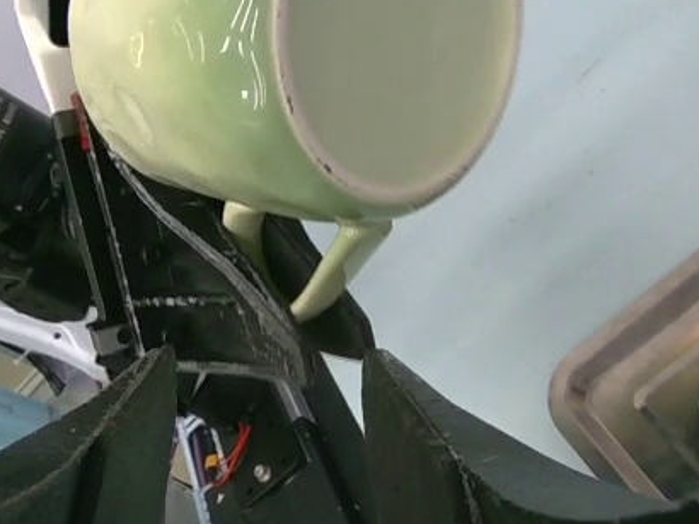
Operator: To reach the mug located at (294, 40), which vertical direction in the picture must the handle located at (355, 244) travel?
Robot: up
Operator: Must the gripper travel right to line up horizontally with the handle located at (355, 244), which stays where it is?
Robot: yes
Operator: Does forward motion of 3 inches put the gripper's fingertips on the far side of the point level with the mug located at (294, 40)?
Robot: yes
